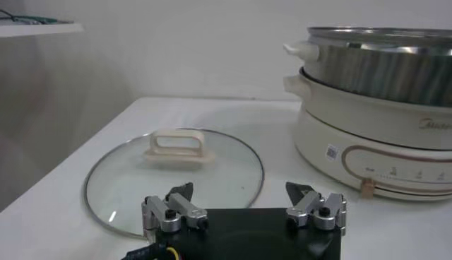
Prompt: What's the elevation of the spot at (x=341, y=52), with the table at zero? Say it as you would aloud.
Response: Twenty centimetres

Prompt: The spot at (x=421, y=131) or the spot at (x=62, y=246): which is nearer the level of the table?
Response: The spot at (x=62, y=246)

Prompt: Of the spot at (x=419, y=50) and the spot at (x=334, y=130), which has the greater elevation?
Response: The spot at (x=419, y=50)

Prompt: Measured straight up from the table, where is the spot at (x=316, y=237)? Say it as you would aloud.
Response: Fourteen centimetres

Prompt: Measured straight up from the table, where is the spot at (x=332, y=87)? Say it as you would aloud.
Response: Fifteen centimetres

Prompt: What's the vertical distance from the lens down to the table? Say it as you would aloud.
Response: Twenty-three centimetres

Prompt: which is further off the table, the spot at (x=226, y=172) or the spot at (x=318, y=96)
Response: The spot at (x=318, y=96)

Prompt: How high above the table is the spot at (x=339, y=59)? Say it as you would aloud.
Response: Nineteen centimetres

